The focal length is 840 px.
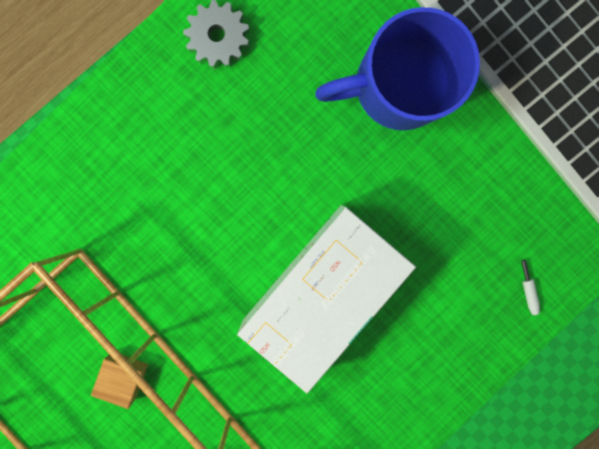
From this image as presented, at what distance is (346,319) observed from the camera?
634mm

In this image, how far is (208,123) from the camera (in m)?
0.70

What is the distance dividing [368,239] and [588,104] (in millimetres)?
218

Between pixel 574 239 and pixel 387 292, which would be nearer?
pixel 387 292

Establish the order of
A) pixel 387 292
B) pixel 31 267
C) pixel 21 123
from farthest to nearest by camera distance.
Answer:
pixel 21 123
pixel 387 292
pixel 31 267

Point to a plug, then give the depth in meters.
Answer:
(530, 291), 0.698 meters

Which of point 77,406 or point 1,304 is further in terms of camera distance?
point 77,406

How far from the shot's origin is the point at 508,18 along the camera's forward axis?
0.68m

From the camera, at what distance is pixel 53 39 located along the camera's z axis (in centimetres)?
141.7

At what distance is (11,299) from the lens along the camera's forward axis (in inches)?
25.16

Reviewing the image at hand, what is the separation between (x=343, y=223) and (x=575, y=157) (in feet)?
0.68

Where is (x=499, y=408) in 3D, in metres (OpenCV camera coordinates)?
(0.169, 0.156, 0.712)

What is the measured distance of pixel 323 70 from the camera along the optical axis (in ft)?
2.29

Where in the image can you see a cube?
(117, 383)

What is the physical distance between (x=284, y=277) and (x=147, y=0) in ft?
2.98

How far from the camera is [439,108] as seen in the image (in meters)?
0.69

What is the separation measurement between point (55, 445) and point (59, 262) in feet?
0.51

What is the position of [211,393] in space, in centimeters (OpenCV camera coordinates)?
(-7.4, 14.1, 70.6)

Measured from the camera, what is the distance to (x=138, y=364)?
0.70m
